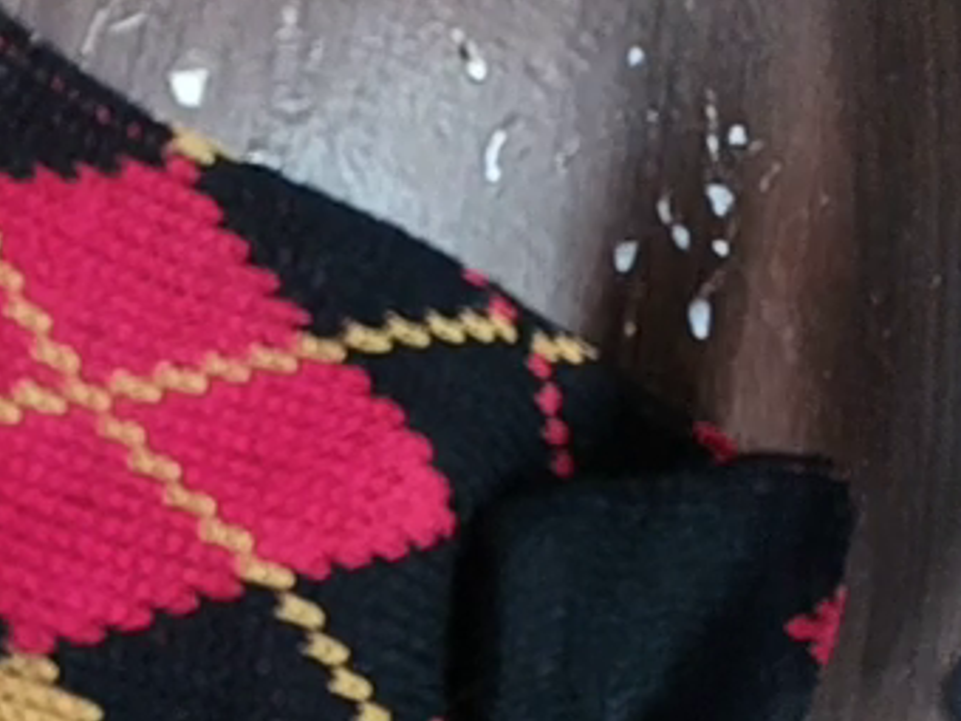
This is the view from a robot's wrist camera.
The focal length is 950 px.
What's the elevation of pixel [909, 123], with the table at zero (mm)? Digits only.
0
